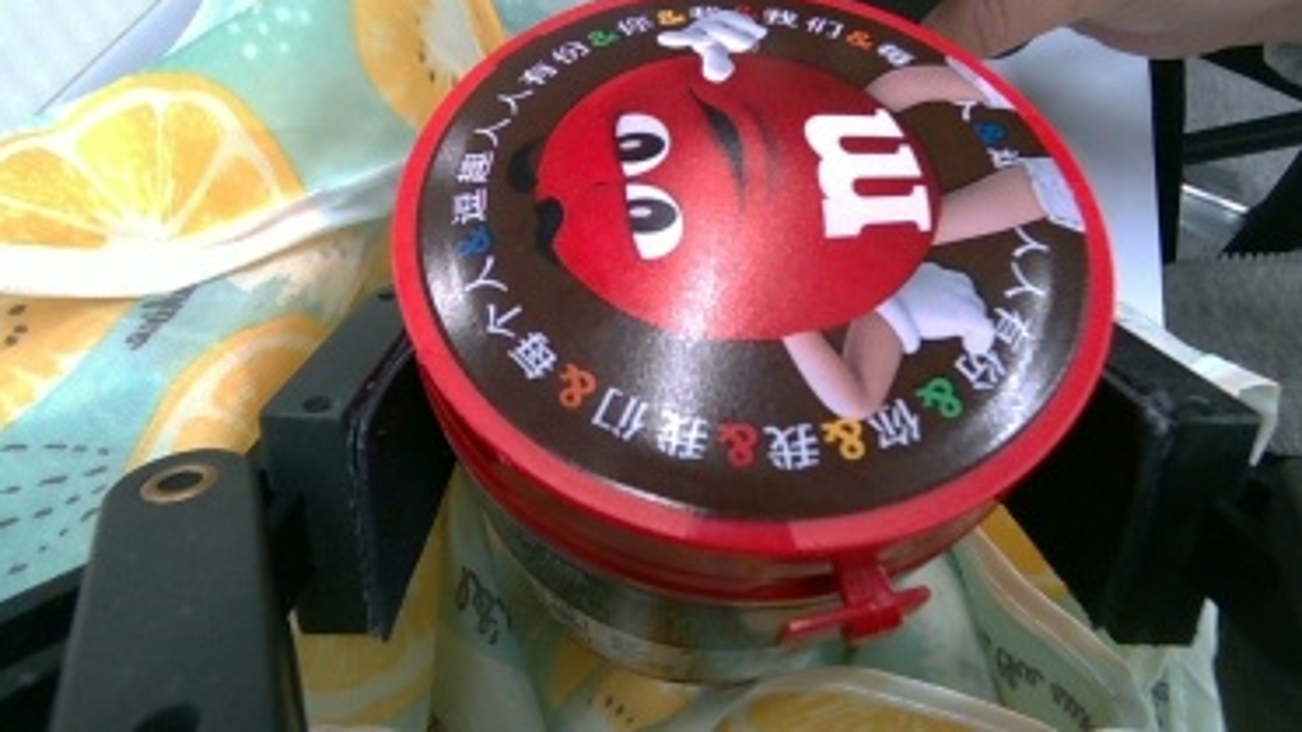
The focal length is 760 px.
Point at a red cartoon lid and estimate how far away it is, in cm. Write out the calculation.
Position in the image: (754, 274)
Opposite edges: (395, 228), (1111, 312)
Size in the image = √((1111 - 395)² + (312 - 228)²) = 721 px
Actual size ≈ 6.6 cm
Depth = focal length × actual size / size in the image = 760 × 6.6 / 721 = 7.0 cm
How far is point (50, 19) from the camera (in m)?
0.17
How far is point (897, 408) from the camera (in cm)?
6.2
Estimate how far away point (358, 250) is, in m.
0.12
